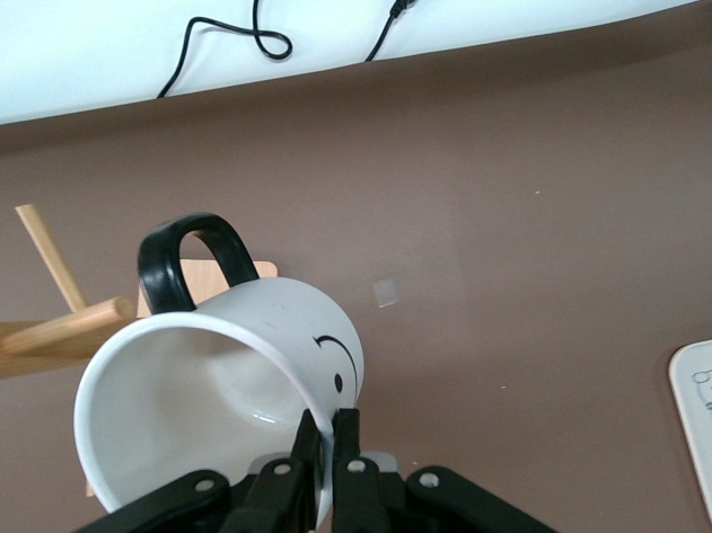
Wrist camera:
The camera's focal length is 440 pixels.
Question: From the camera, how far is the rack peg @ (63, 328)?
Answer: 194 millimeters

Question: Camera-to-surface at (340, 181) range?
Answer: 529 millimeters

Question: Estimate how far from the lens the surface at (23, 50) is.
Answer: 555 millimeters

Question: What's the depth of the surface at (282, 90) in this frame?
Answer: 545 millimeters

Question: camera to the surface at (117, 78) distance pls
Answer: 551 millimeters

